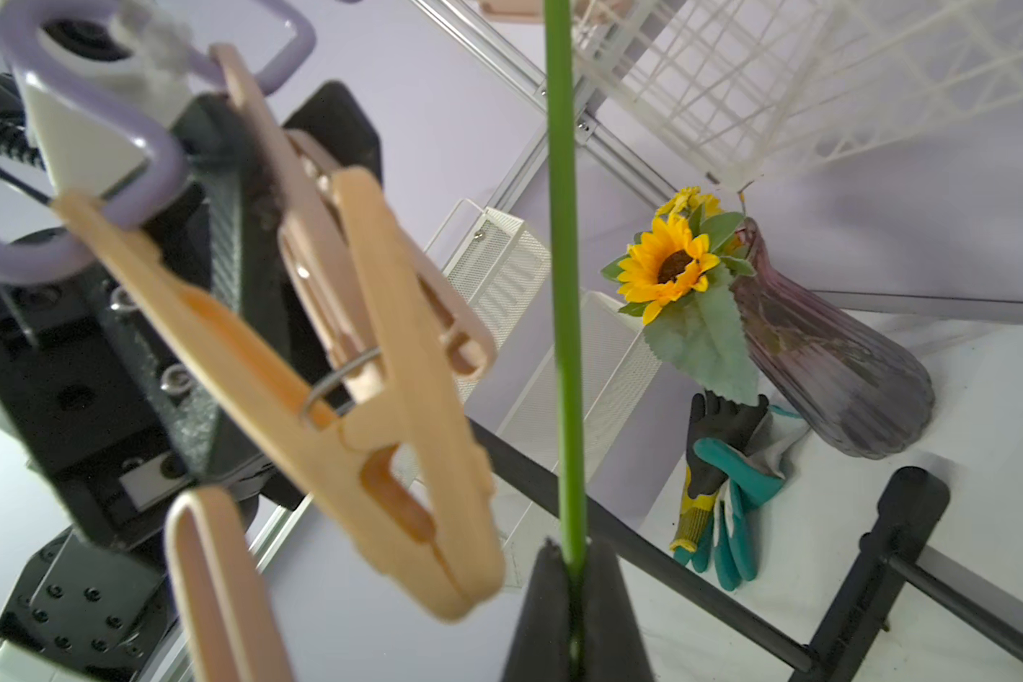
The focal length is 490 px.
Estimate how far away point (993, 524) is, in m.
0.326
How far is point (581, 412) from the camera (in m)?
0.085
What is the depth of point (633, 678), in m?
0.065
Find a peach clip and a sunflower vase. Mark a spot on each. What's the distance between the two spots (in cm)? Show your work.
Peach clip: pixel (329, 261), depth: about 7.9 cm
Sunflower vase: pixel (832, 366), depth: about 39.6 cm
Gap in the image plane: about 26.0 cm
Depth gap = 39.6 - 7.9 = 31.7 cm
Distance = sqrt(gap in the image plane^2 + depth gap^2) = sqrt(26.0^2 + 31.7^2) = 41.0 cm
